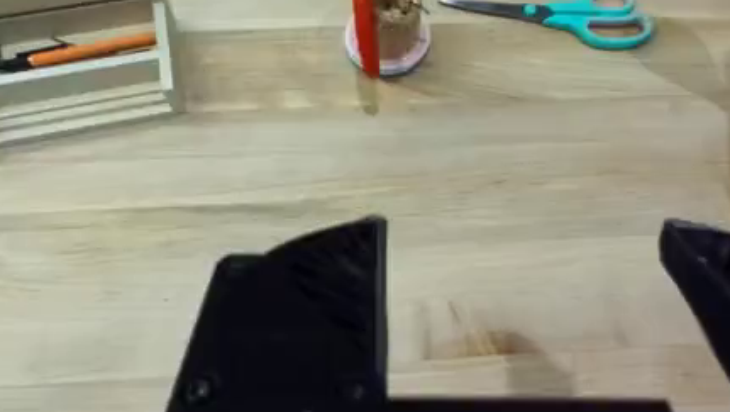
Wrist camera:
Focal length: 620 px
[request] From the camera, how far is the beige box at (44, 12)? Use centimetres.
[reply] About 55.4 cm.
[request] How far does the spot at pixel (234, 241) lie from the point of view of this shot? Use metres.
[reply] I'd estimate 0.513 m.
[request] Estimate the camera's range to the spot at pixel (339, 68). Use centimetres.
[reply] The camera is 57.9 cm from the spot at pixel (339, 68).
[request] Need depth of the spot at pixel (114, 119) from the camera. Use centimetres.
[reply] Close to 54.6 cm.
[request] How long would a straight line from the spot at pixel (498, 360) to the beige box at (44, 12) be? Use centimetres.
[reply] About 49.1 cm.
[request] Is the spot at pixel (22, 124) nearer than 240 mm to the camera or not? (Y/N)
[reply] N
